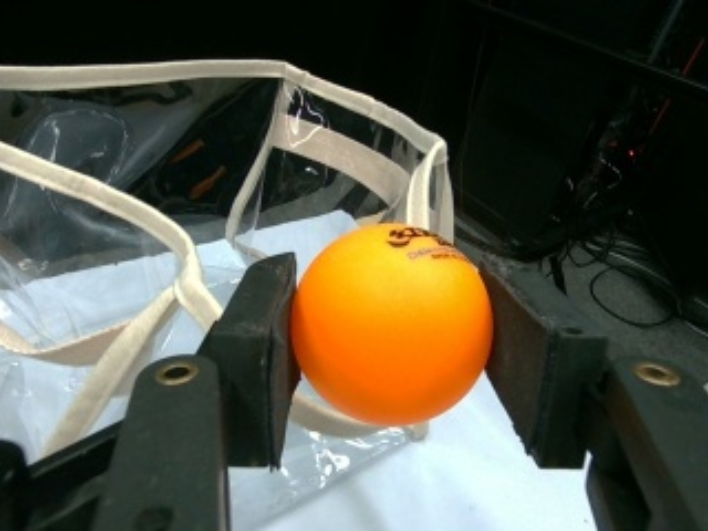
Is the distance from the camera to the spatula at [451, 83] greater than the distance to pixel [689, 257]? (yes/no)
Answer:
not in frame
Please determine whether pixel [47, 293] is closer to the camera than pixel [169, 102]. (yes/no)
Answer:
no
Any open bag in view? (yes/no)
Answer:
yes
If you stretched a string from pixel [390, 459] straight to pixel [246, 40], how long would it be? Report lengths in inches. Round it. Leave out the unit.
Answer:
37
